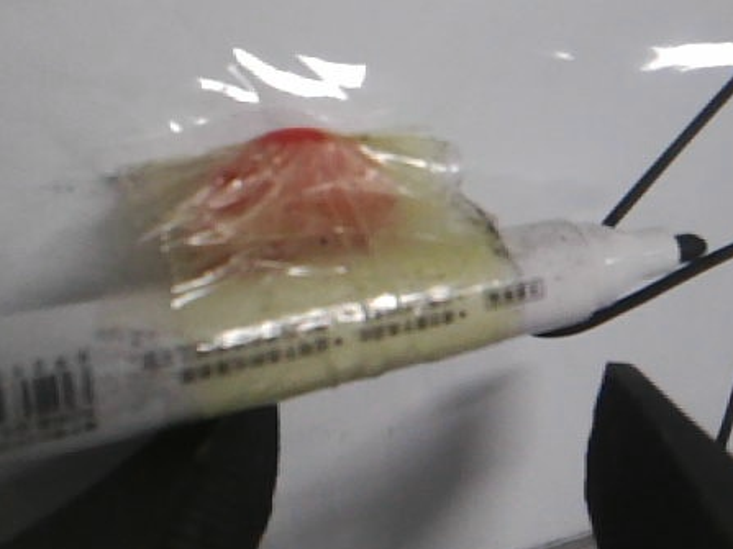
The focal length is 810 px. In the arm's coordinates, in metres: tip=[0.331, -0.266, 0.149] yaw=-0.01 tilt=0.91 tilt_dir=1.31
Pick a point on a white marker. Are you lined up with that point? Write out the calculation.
White marker: pixel (320, 320)
Spot straight below the gripper: (387, 445)
Offset right in the image ≈ -0.022 m
Offset up in the image ≈ 0.004 m
Image right, in the arm's axes = (cos(yaw), sin(yaw)) = (cos(-0.01), sin(-0.01)) = (1.000, -0.010)
Image up, in the arm's axes = (-sin(yaw), cos(yaw)) = (0.010, 1.000)
Move = offset right × image right + offset up × image up = -0.022 × (1.000, -0.010) + 0.004 × (0.010, 1.000) = (-0.022, 0.004) m
New position = tip + move = (0.331, -0.266) + (-0.022, 0.004) = (0.309, -0.262) m
Distance to move = √((-0.022)² + 0.004²) = 0.022 m
Lined up (within 0.02 m)? 0.022 ≥ 0.02, so no
